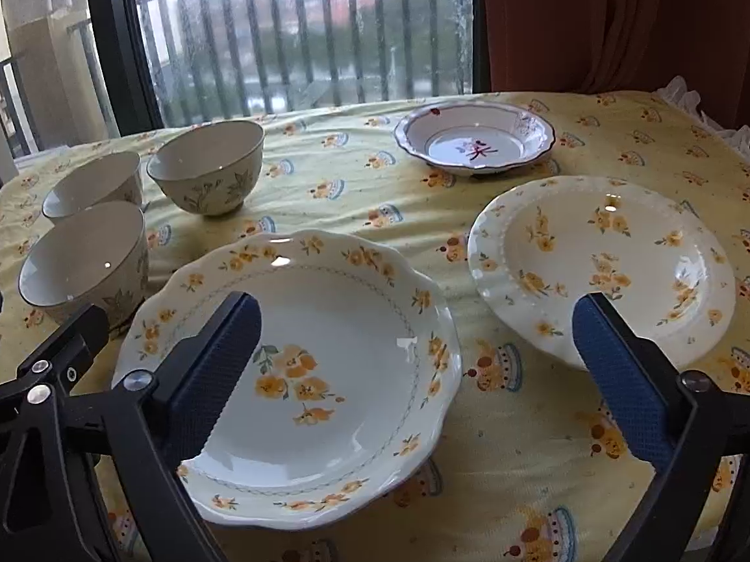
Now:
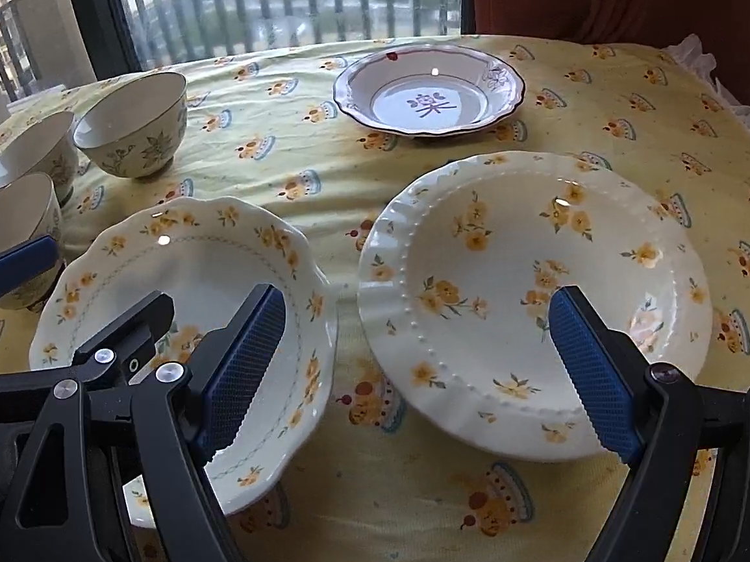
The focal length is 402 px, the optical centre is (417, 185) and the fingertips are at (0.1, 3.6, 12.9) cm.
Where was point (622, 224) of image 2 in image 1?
[651, 220]
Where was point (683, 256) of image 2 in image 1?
[702, 235]
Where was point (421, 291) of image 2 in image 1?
[518, 278]
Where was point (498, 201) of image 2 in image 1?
[555, 214]
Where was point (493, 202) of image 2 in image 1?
[552, 215]
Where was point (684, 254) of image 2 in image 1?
[702, 234]
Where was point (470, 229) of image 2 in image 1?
[539, 236]
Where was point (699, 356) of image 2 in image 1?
[730, 305]
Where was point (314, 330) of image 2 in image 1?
[425, 319]
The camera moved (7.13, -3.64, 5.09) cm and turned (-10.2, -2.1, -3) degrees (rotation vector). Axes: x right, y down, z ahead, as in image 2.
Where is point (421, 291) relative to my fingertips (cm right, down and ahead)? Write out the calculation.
Match in image 1: (518, 278)
Lens distortion: small
Corrected for the turn = (518, 278) rotated by (10.2, 2.1, 3) degrees = (528, 211)
Disparity in x = 528 − 421 = 107 px
Pixels from centre = 528 − 417 = 111 px
Depth = (focal length × move right − pixels from centre × move ahead) / disparity = (402 × 7.13 − 111 × 5.09) / 107 = (2866.26 − 564.99) / 107 = 2301.27 / 107 = 21.5 cm
Right of the camera = (x − centre x) × depth / focal length = (421 − 417) × 21.5 / 402 = 0.2 cm
Down from the camera = (y − centre y) × depth / focal length = (291 − 185) × 21.5 / 402 = 5.7 cm
Offset = (right, down, depth) − fingertips = (0.2, 5.7, 21.5) − (0.1, 3.6, 12.9) = (0.1, 2.1, 8.6) cm
Between the fingers? no
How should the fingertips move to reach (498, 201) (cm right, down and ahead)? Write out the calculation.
Match in image 1: (555, 214)
Lens distortion: too large to triangulate
Estimated depth ≈ 25.7 cm
Right of the camera = (x − centre x) × depth / focal length = (498 − 417) × 25.7 / 402 = 5.2 cm
Down from the camera = (y − centre y) × depth / focal length = (201 − 185) × 25.7 / 402 = 1.0 cm
Offset = (right, down, depth) − fingertips = (5.2, 1.0, 25.7) − (0.1, 3.6, 12.9) = (5.1, -2.6, 12.8) cm
Between the fingers? no
